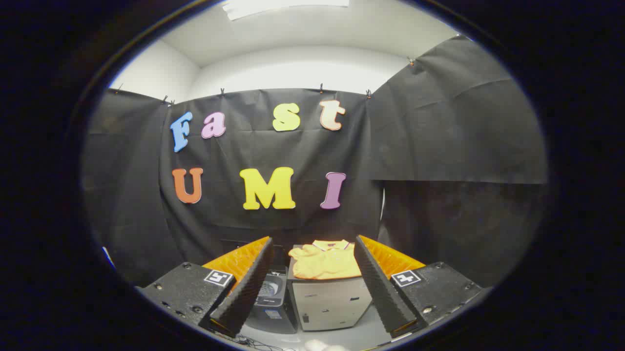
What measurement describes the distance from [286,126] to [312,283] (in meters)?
1.034

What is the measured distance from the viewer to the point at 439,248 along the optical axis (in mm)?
498

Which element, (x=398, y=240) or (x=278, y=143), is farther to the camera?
(x=278, y=143)

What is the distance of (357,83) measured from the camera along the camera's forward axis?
1.062m

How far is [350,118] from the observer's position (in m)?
1.080

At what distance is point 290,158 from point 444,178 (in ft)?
2.914

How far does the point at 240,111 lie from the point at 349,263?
1239 millimetres

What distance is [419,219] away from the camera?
2.192 feet

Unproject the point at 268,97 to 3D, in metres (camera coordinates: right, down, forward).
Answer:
(-0.354, -0.674, 0.976)

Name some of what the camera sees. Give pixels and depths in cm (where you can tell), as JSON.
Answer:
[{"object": "pale box-shaped cabinet", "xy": [329, 302]}, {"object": "small dark washing machine", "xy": [271, 300]}, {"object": "yellow garment", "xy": [324, 262], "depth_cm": 54.2}]

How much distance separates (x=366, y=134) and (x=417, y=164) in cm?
53.9

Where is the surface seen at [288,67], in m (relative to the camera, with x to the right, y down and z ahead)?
(-0.242, -1.072, 0.983)

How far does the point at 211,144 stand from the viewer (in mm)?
923

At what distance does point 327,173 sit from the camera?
3.495ft

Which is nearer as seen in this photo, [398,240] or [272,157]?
[398,240]

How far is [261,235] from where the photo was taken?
1005mm

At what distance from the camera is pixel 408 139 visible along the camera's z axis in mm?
675

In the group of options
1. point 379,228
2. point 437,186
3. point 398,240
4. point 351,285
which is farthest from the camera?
point 379,228
